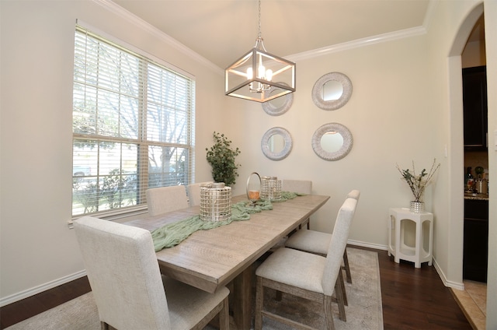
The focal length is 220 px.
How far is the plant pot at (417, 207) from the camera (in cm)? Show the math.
Endpoints: (409, 206), (424, 206)
Physical size ≈ 16.9 cm
Apparent size = 424 - 409 = 15 px
Distance = focal length · physical size / apparent size = 220 · 16.9 / 15 = 247.9 cm
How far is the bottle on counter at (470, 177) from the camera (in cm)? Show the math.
Endpoints: (469, 166), (469, 191)
Physical size ≈ 27.9 cm
Apparent size = 191 - 166 = 25 px
Distance = focal length · physical size / apparent size = 220 · 27.9 / 25 = 245.5 cm
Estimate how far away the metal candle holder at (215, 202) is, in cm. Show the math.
Endpoints: (215, 183), (215, 221)
Physical size ≈ 26.6 cm
Apparent size = 221 - 183 = 38 px
Distance = focal length · physical size / apparent size = 220 · 26.6 / 38 = 154.0 cm
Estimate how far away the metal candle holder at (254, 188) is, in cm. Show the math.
Endpoints: (253, 171), (253, 205)
Physical size ≈ 31.1 cm
Apparent size = 205 - 171 = 34 px
Distance = focal length · physical size / apparent size = 220 · 31.1 / 34 = 201.2 cm
